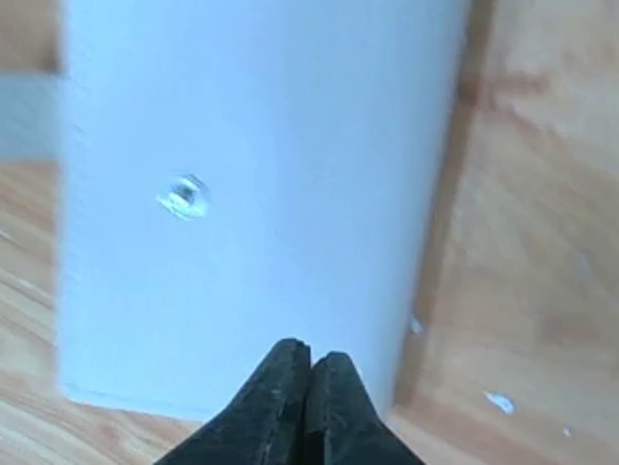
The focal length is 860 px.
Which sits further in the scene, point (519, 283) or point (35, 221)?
point (35, 221)

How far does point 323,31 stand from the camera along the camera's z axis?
0.527 feet

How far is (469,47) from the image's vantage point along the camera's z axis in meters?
0.176

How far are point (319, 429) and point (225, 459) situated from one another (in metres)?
0.014

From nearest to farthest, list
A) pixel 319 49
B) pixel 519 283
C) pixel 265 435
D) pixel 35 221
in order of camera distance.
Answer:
pixel 265 435 < pixel 319 49 < pixel 519 283 < pixel 35 221

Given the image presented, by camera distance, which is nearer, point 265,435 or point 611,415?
point 265,435

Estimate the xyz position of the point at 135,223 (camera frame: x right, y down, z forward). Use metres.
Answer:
(-0.036, -0.002, 0.179)

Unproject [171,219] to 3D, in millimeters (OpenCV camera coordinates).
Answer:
(-28, -3, 178)

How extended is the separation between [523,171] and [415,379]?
0.057 m

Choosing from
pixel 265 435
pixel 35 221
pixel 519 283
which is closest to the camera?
pixel 265 435

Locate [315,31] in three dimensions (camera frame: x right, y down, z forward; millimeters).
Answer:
(1, -37, 161)

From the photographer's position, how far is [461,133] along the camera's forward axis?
0.182 meters

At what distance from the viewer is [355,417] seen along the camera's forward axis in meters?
0.106

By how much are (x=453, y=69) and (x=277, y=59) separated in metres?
0.035

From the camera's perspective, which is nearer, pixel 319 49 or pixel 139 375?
pixel 319 49

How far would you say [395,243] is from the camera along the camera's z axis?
0.178 m

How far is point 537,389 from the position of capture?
19.1cm

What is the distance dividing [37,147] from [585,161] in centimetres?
12.6

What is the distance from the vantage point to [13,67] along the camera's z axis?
0.220 m

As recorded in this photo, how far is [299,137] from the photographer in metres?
0.168

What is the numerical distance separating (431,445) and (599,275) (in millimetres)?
59

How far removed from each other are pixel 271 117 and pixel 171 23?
2.6 cm

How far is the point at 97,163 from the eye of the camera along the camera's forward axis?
0.577 ft
